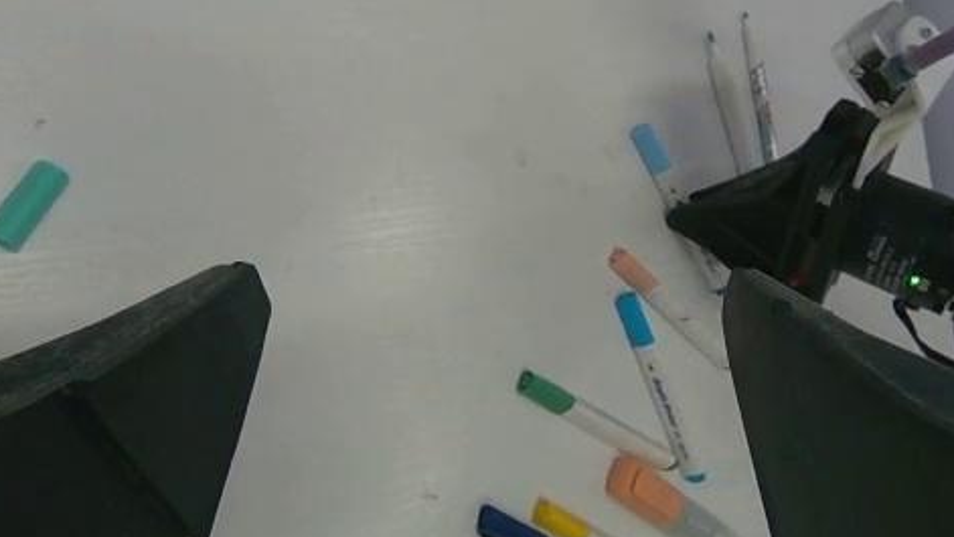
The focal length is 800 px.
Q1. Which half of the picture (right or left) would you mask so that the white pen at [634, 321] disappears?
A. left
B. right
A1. B.

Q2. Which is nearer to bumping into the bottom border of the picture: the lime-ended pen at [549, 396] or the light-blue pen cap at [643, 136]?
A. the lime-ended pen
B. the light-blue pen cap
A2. A.

